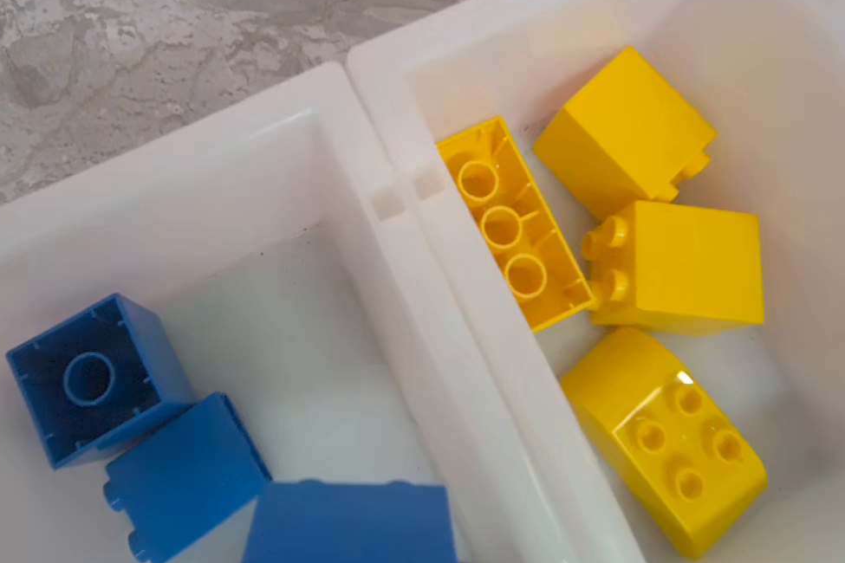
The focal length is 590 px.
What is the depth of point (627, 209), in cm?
18.3
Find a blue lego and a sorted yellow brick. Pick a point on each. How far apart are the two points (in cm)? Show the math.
Blue lego: pixel (196, 473), depth ≈ 17.4 cm
Sorted yellow brick: pixel (530, 249), depth ≈ 19.2 cm
Gap in the image plane ≈ 12.2 cm
Depth gap = 19.2 - 17.4 = 1.8 cm
Straight-line distance = √(gap in the image plane² + depth gap²) = √(12.2² + 1.8²) = 12.3 cm
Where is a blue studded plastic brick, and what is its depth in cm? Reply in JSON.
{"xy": [97, 372], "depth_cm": 16.1}
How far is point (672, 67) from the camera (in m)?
0.189
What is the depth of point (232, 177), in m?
0.141
